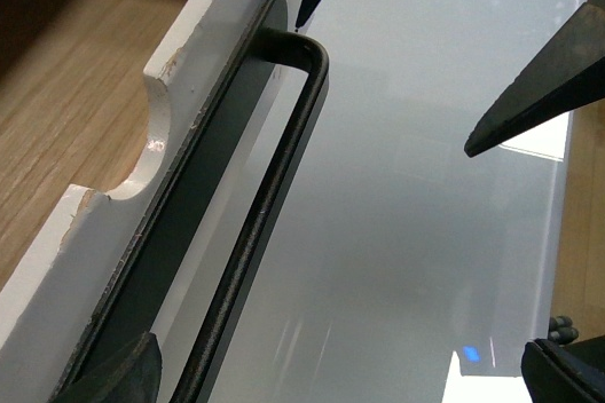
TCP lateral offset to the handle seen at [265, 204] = Left by 1.9 centimeters.
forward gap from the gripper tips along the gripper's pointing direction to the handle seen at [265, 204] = 5.7 centimeters.
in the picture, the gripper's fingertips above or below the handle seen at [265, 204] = Below.
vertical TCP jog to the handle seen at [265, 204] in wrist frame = Up by 1.1 centimeters.
